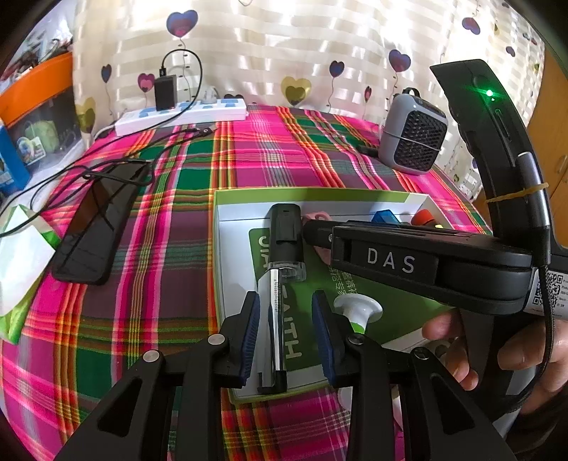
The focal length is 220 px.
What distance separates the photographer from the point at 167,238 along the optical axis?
0.543 ft

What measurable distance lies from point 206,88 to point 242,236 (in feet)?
1.23

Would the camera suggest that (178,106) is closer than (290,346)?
No

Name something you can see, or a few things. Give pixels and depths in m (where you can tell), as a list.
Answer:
- white power strip (183, 118): 0.309 m
- black-and-silver shaver (278, 283): 0.133 m
- shallow green-and-white box (227, 269): 0.157 m
- black phone-like slab (96, 227): 0.149 m
- tissue pack (17, 262)

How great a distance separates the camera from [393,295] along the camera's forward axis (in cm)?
16.4

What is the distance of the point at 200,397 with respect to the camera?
0.05 meters

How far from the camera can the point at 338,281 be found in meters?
0.17

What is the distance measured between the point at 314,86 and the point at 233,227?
1.391 ft

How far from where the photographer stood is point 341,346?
0.07 metres

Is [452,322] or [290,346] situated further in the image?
[290,346]

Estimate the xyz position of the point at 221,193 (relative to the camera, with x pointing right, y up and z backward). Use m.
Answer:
(-0.048, 0.037, -0.162)

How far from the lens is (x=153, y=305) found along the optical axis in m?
0.13

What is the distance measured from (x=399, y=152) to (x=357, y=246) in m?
0.28

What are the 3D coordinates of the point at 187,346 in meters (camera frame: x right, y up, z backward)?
(-0.061, -0.067, -0.118)

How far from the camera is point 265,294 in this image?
13.2cm

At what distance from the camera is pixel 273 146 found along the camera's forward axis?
29.0cm

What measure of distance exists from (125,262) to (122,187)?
0.321 ft
